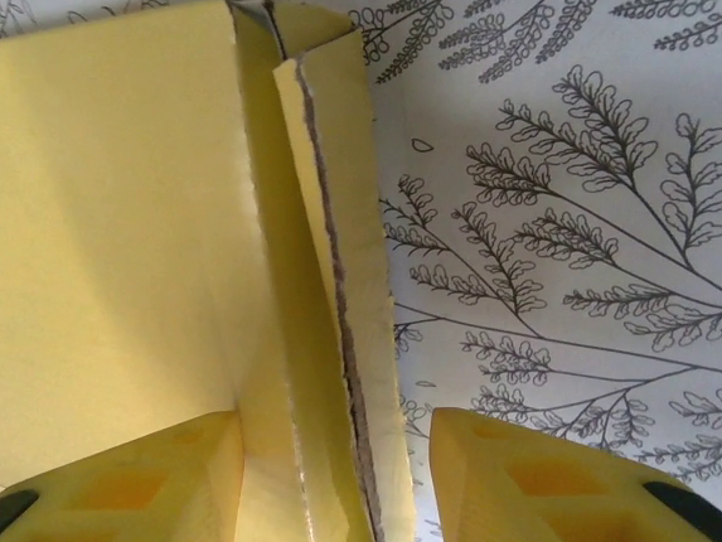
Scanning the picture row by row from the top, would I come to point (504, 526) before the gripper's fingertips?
no
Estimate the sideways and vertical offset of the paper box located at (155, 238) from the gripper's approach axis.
32 millimetres left; 36 millimetres up
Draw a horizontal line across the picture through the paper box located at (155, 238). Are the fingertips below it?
yes
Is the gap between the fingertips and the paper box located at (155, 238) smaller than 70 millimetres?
yes
